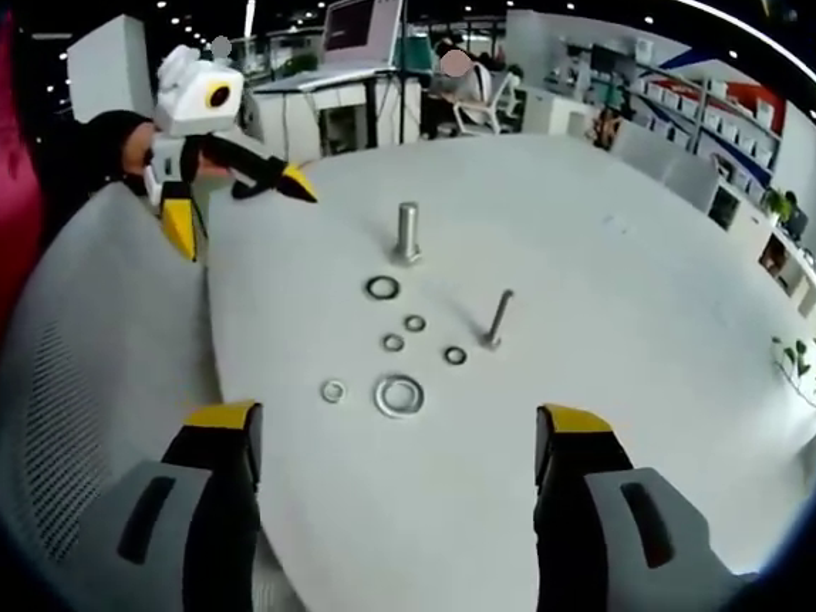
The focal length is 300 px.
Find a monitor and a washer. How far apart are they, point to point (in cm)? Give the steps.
Monitor: at (363, 23), depth ≈ 60.1 cm
Washer: at (394, 381), depth ≈ 21.9 cm
Difference across the image ≈ 77.2 cm
Depth difference = 60.1 − 21.9 = 38.2 cm
Distance = √(difference across the image² + depth difference²) = √(77.2² + 38.2²) = 86.1 cm
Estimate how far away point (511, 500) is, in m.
0.143
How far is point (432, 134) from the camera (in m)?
2.183
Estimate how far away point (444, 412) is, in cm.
19.8
